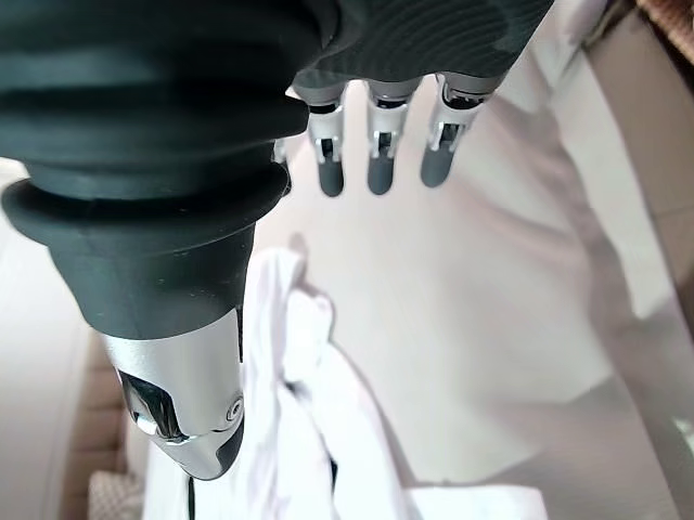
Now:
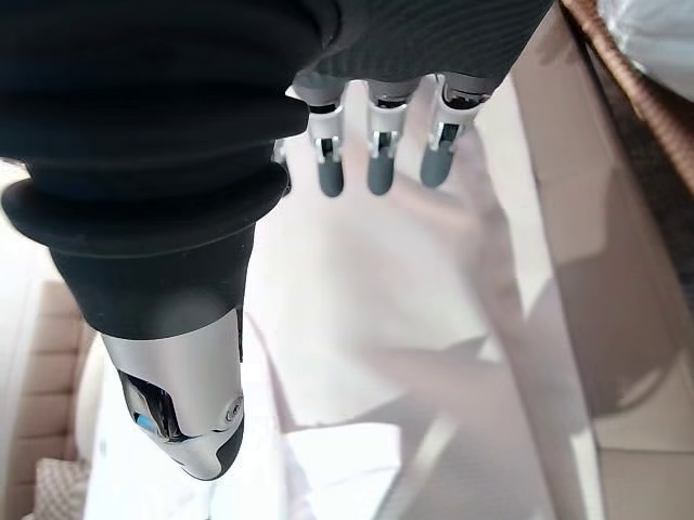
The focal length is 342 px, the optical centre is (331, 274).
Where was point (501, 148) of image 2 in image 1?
[606, 178]
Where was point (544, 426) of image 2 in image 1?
[679, 480]
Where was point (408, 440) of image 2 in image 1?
[543, 501]
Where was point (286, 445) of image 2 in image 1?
[409, 502]
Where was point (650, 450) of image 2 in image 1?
out of view
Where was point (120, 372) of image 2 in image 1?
on the gripper
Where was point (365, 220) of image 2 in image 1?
[471, 259]
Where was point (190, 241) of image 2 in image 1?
on the gripper
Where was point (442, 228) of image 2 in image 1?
[550, 264]
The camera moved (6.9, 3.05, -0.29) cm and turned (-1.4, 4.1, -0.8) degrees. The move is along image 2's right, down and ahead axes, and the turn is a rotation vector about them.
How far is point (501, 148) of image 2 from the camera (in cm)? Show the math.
In image 1: (606, 178)
Lens distortion: small
With the camera's turn undone = (606, 178) rotated by (1.4, -4.1, 0.8) degrees = (571, 178)
Parallax in x = 571 − 501 = 70 px
Pixels from centre = 571 − 331 = 240 px
Depth = (focal length × move right − pixels from centre × move ahead) / parallax = (342 × 6.9 − 240 × (-0.29)) / 70 = (2359.8 − (-69.6)) / 70 = 2429.4 / 70 = 34.7 cm
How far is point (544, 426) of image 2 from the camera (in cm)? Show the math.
In image 1: (679, 480)
Lens distortion: too large to triangulate
Depth ≈ 27.1 cm
